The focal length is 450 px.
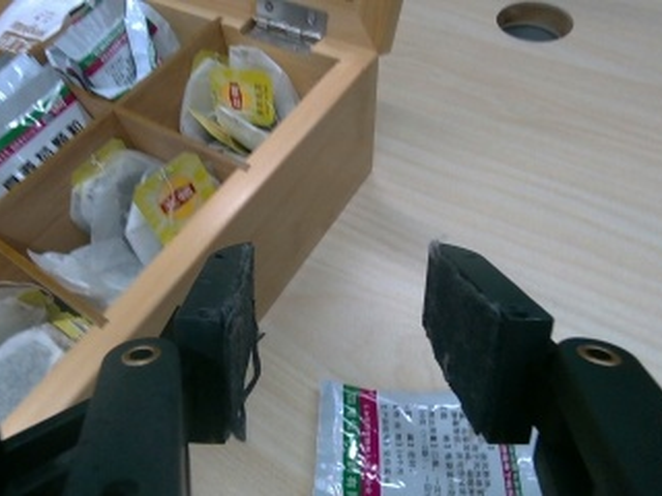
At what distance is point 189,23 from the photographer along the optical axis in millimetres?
219

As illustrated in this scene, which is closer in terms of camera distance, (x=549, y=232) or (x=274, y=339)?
(x=274, y=339)

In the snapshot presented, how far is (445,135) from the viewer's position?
0.874 feet

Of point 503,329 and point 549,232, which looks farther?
point 549,232

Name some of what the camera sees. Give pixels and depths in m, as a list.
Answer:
- silver tea sachet (412, 443): 0.174 m
- box wall (278, 218): 0.177 m

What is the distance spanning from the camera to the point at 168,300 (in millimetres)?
134

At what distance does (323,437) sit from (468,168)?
16.0 centimetres

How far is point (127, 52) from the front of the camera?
205 millimetres

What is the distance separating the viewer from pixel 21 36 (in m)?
0.229

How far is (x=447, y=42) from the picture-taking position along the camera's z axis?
1.033ft

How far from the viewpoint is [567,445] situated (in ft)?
0.214

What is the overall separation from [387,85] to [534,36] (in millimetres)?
119

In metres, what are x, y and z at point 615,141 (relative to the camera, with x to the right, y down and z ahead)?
(0.157, -0.059, 0.258)

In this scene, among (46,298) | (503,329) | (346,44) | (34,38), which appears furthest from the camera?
(34,38)

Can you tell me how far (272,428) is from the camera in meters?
0.181

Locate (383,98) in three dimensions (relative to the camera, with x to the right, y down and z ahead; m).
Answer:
(0.033, -0.095, 0.286)

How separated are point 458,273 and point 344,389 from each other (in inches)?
4.68

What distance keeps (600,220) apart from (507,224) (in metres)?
0.045
